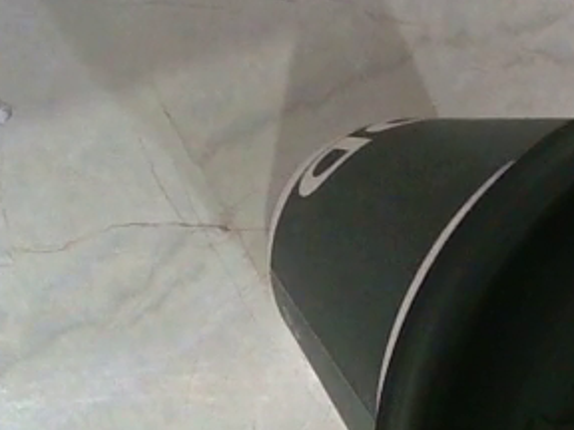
[INFO] pixel (238, 405) z-depth: 20.3 cm
[INFO] farther from viewpoint pixel (42, 78) vs pixel (455, 233): pixel (42, 78)
[INFO] pixel (226, 313) depth value: 19.7 cm
[INFO] estimated 3D distance, pixel (226, 313) to pixel (533, 194): 11.6 cm
[INFO] lens-to-pixel (260, 237) distance: 19.5 cm
[INFO] pixel (42, 78) / pixel (455, 233) distance: 11.0 cm
[INFO] pixel (325, 221) z distance from camera: 14.9 cm
[INFO] pixel (533, 194) z-depth: 9.3 cm
